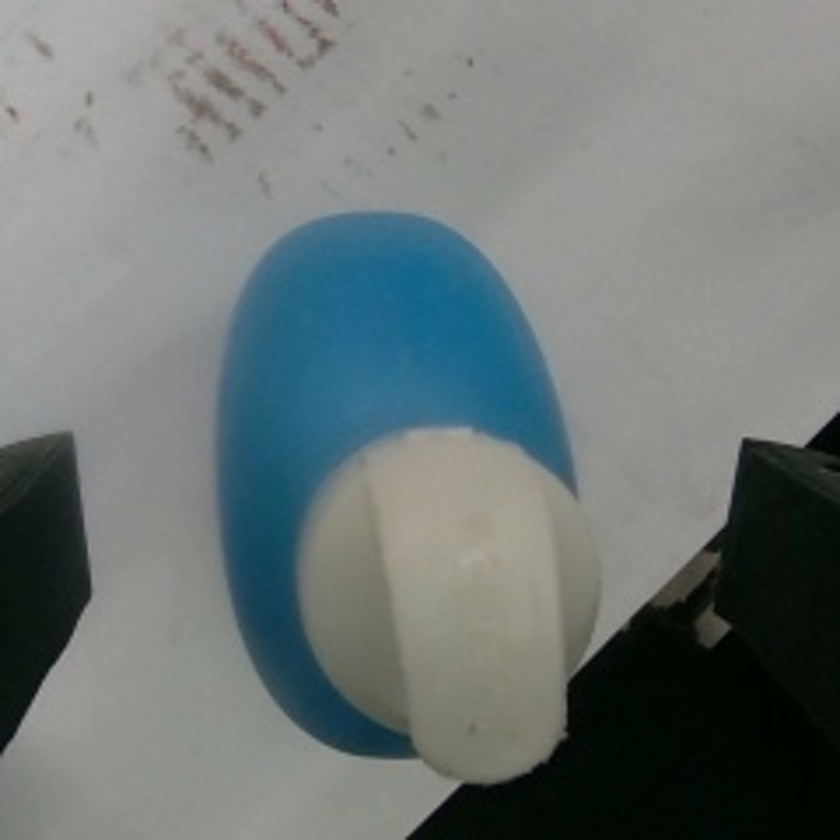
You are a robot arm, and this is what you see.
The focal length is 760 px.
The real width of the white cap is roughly 1.2 inches.
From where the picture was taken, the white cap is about 2.9 inches away.
